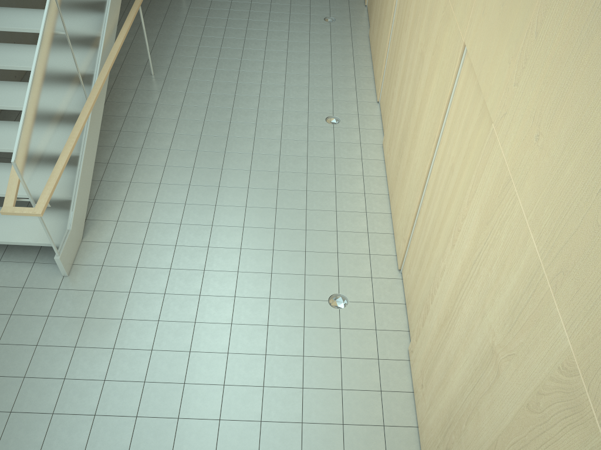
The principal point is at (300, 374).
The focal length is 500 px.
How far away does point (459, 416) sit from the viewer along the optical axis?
3.00 metres

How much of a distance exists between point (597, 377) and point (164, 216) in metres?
4.57

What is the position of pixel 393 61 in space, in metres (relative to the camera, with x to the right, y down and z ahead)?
(1.07, -3.60, 5.74)

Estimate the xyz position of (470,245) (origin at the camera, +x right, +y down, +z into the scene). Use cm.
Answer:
(100, -75, 293)

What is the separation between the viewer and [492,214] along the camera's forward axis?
2624 mm

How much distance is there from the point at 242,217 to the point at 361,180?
1490 millimetres

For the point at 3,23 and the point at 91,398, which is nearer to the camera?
the point at 91,398

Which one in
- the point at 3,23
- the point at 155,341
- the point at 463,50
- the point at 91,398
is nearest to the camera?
the point at 463,50

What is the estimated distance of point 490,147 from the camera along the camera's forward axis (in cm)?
268

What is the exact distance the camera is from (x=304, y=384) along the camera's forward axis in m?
4.12

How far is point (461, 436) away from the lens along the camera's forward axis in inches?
116

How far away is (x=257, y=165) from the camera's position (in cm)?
574

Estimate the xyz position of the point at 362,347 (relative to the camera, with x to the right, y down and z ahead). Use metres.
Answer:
(0.54, -0.23, 4.36)

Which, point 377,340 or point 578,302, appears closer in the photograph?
point 578,302

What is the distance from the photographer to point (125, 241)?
16.3 ft

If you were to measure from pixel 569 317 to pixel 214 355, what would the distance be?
2.94 metres

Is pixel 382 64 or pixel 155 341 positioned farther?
pixel 382 64

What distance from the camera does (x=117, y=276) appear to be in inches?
185

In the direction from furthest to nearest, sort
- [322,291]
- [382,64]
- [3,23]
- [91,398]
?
[382,64], [3,23], [322,291], [91,398]

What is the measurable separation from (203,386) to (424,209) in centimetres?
233

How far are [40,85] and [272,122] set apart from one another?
2923 millimetres

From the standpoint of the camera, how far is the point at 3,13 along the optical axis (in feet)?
18.1

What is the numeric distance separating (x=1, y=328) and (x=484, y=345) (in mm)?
3932
